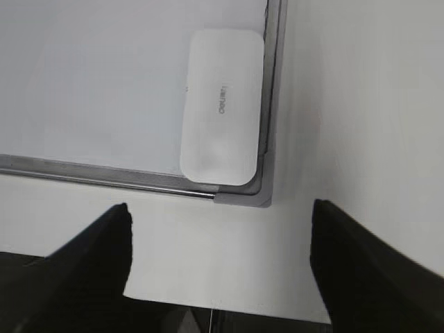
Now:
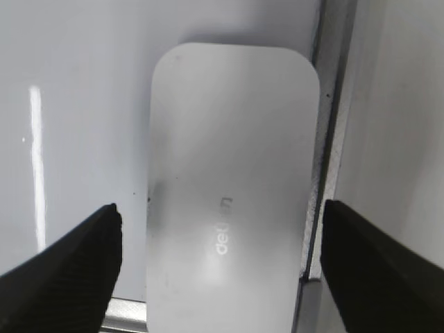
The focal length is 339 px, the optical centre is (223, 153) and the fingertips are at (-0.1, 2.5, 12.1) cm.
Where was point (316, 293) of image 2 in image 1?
[270, 157]
